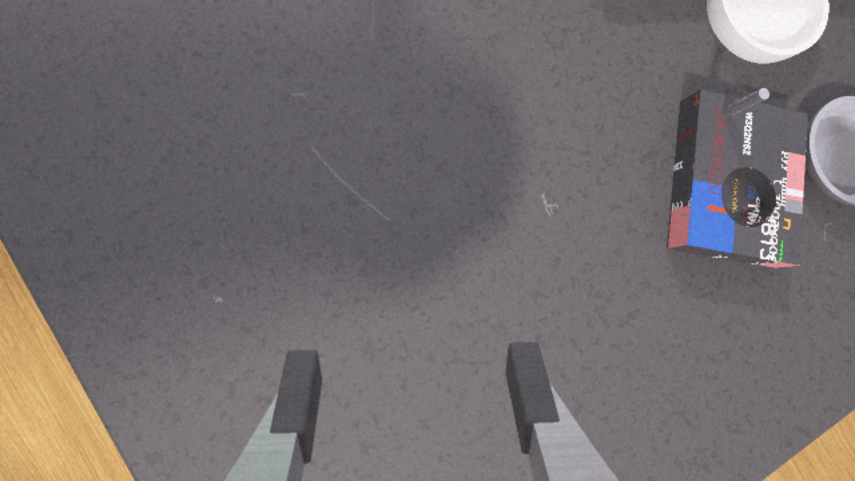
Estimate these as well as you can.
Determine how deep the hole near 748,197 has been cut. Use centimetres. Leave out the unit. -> 1.0
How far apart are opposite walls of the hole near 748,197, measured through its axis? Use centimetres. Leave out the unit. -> 2.6
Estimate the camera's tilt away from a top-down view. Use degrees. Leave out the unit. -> 11
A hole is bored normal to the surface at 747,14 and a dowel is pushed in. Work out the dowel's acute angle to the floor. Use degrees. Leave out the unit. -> 90
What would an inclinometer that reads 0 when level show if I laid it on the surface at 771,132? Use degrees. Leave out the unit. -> 0
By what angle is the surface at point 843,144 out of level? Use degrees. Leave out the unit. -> 0
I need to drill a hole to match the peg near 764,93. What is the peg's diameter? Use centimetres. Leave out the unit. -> 0.4
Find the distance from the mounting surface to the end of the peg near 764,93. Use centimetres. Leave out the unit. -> 2.1
